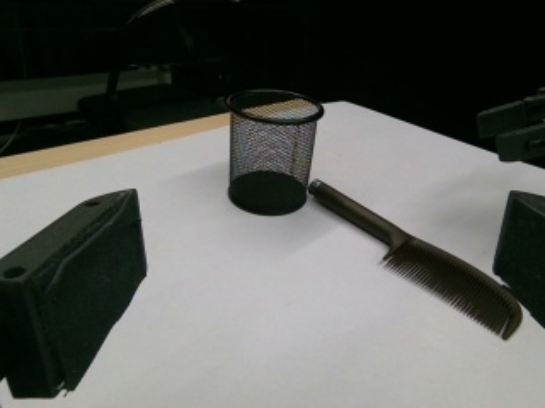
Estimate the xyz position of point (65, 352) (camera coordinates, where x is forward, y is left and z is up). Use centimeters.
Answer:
(6.7, 3.6, -2.6)

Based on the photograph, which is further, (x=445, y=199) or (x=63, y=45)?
(x=63, y=45)

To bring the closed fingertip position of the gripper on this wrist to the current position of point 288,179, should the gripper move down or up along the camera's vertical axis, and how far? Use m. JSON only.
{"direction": "up", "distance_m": 0.025}

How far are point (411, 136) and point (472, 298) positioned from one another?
1.188ft

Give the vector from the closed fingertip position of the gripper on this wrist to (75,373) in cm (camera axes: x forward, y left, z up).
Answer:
(-4.1, 5.3, -2.9)

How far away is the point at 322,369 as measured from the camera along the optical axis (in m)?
0.225

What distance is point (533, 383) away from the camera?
0.737 feet

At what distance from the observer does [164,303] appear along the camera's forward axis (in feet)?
0.861

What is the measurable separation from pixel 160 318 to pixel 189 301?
0.023m

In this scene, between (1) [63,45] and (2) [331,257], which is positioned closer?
(2) [331,257]

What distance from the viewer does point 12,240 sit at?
308mm

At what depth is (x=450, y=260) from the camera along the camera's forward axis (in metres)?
0.310

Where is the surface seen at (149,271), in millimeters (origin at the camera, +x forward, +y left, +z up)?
(289, 94, -52)

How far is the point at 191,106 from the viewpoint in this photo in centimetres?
126.5

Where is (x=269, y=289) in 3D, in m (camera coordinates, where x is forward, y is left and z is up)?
(0.280, 0.001, -0.065)

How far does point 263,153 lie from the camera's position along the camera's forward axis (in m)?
0.330

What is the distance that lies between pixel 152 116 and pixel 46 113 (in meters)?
0.679

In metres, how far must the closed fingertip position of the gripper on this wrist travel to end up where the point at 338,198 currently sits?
0.259

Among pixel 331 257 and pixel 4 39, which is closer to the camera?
pixel 331 257

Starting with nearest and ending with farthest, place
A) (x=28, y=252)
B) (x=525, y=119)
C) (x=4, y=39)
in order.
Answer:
(x=28, y=252) < (x=525, y=119) < (x=4, y=39)

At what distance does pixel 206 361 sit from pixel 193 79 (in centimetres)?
176.2

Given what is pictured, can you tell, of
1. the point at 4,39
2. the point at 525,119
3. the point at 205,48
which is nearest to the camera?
the point at 525,119

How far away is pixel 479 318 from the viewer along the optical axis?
26.6cm

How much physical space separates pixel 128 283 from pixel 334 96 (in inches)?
61.42

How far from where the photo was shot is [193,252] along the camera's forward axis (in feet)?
1.018

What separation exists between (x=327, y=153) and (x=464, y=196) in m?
0.180

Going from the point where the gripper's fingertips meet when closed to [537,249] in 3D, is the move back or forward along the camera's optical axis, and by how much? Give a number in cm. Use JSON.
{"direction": "back", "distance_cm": 3.3}
